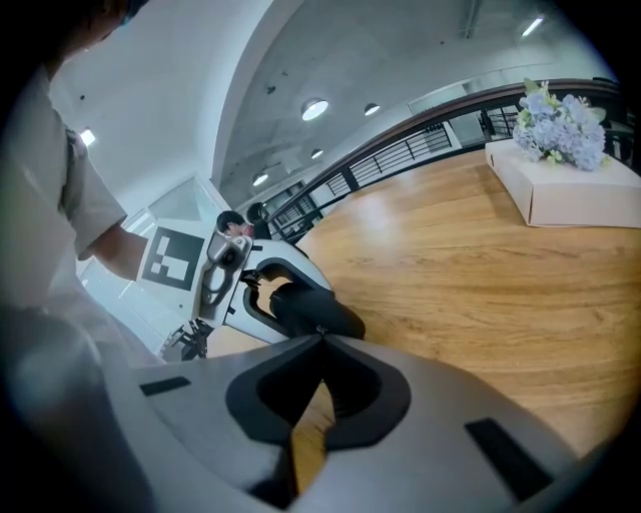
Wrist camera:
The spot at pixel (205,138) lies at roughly 134 cm from the camera.
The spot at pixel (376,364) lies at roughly 6 cm from the camera.
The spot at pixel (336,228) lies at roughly 49 cm from the camera.
